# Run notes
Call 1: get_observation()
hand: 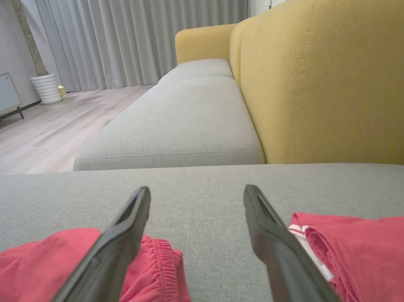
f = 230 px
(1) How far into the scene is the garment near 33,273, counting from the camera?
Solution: About 20.0 centimeters.
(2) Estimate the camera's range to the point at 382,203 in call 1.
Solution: About 31.8 centimeters.
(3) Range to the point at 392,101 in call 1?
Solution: About 47.3 centimeters.
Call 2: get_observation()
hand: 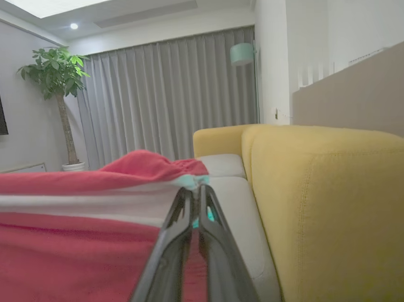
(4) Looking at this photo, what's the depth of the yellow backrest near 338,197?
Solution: About 46.2 centimeters.
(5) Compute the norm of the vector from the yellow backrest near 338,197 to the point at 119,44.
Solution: About 412.1 centimeters.
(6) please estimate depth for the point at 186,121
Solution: About 388.5 centimeters.
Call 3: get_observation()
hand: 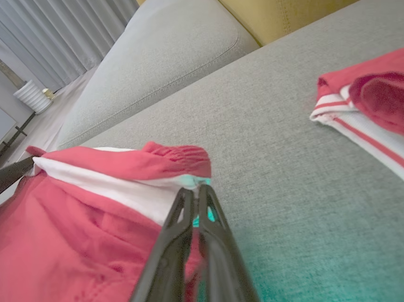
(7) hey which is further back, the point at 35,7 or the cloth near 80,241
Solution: The point at 35,7.
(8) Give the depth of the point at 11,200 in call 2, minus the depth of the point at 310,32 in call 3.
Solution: -12.2 centimeters.
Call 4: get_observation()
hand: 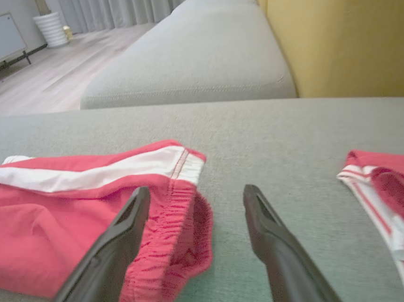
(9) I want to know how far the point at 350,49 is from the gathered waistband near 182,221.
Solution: About 45.3 centimeters.
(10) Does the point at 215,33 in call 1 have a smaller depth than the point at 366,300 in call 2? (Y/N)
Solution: N.
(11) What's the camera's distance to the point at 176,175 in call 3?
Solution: About 12.0 centimeters.
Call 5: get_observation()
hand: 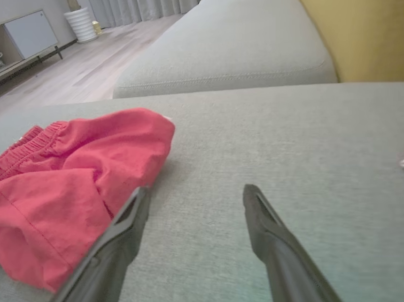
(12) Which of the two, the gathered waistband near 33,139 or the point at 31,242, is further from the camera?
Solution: The gathered waistband near 33,139.
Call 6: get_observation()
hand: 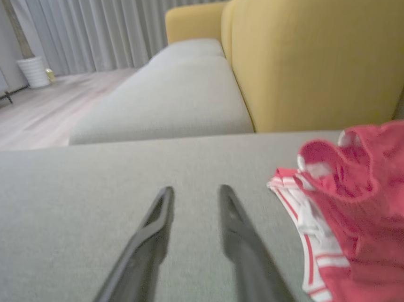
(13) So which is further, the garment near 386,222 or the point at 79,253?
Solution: The point at 79,253.
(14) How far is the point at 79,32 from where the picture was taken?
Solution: About 351.3 centimeters.
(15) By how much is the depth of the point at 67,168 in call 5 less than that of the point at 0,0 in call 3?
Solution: 275.3 centimeters.
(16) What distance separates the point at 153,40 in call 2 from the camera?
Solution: About 376.5 centimeters.
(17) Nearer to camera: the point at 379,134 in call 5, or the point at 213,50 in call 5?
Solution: The point at 379,134 in call 5.
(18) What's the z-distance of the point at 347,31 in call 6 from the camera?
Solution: About 47.4 centimeters.
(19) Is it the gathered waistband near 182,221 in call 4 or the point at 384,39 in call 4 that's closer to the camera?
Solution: The gathered waistband near 182,221 in call 4.
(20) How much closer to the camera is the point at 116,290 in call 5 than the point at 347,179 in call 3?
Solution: 5.1 centimeters.
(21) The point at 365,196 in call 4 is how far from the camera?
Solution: About 19.4 centimeters.
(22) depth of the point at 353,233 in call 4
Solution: About 17.2 centimeters.
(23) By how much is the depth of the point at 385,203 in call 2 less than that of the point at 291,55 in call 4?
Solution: 21.1 centimeters.
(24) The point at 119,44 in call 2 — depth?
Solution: About 380.9 centimeters.
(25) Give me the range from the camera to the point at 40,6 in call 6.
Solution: About 334.5 centimeters.
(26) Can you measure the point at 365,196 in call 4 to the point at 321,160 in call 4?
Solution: About 5.6 centimeters.
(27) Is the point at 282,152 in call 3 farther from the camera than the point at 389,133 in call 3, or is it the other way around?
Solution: The point at 282,152 in call 3.
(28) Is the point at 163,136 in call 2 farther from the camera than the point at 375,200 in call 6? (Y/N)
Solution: Y.
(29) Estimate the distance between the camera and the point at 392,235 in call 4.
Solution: About 16.3 centimeters.
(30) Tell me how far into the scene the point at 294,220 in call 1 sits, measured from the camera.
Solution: About 28.3 centimeters.
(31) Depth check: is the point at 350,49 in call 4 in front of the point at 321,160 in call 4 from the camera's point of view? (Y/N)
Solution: N.
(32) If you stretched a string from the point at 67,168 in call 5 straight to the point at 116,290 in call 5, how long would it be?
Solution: About 17.1 centimeters.
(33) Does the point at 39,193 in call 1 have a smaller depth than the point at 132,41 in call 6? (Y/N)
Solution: Y.
